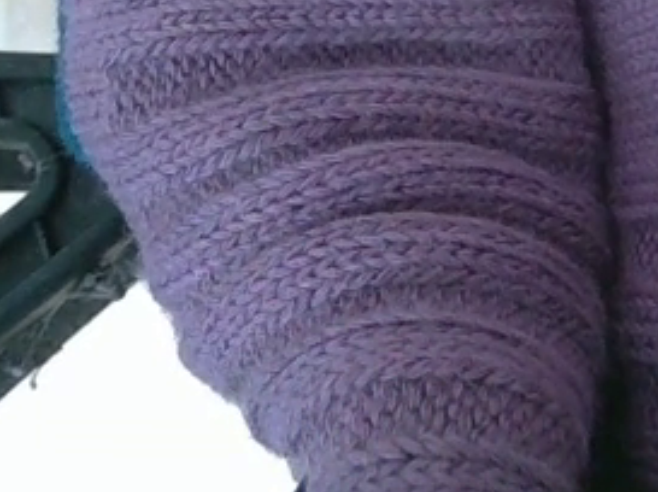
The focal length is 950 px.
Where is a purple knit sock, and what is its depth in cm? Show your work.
Pixel: (333, 107)
Edge pixels: (161, 303), (599, 160)
Span in pixels = √((599 - 161)² + (303 - 160)²) = 461 px
Real span ≈ 3.9 cm
Distance from the camera = focal length · real span / span in pixels = 950 · 3.9 / 461 = 8.0 cm
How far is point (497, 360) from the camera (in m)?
0.070
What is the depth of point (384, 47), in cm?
7.7
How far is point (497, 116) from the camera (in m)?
0.078
